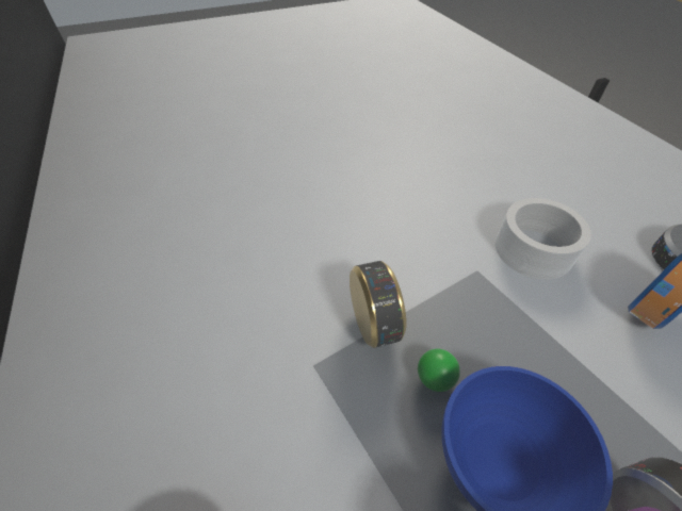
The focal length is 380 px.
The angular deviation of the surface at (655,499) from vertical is 0 deg.
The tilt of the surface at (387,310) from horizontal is 43 deg.
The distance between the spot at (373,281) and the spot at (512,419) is 17.8 cm.
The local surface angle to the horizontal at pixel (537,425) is 50 deg.
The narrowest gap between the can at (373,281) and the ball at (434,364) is 2.5 cm.
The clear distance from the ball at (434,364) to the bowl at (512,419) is 1.3 cm.
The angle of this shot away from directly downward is 41 deg.
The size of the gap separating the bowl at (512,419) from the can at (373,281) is 6.7 cm.
